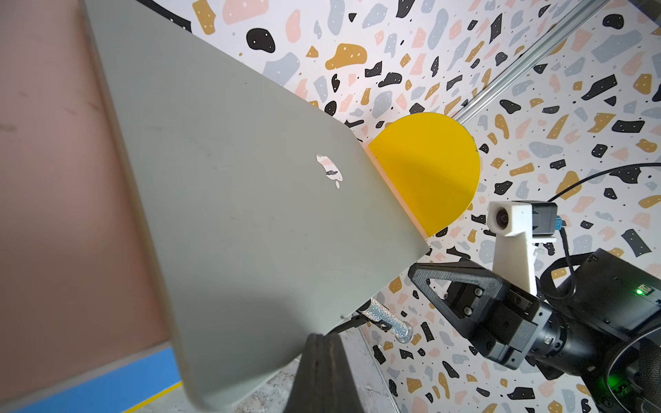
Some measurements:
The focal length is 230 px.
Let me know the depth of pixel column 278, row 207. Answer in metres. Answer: ~0.13 m
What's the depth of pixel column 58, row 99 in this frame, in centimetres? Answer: ~8 cm
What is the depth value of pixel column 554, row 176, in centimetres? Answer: ~54 cm
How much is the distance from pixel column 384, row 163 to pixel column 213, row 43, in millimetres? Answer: ~297 mm
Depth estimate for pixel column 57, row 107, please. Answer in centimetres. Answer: ~8 cm
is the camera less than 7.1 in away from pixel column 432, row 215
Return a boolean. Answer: false
